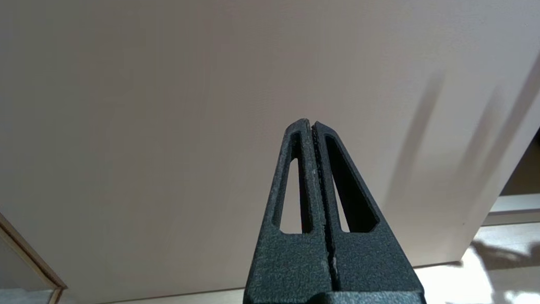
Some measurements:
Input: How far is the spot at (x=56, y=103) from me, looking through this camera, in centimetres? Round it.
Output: roughly 47 cm
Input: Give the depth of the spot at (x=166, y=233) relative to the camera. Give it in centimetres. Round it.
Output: roughly 67 cm
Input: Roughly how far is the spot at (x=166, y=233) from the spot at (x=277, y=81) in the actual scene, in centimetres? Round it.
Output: roughly 39 cm
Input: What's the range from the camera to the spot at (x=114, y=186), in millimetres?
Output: roughly 574 mm
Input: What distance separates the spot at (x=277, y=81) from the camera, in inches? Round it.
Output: roughly 19 in
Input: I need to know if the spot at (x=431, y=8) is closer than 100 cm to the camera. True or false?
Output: true
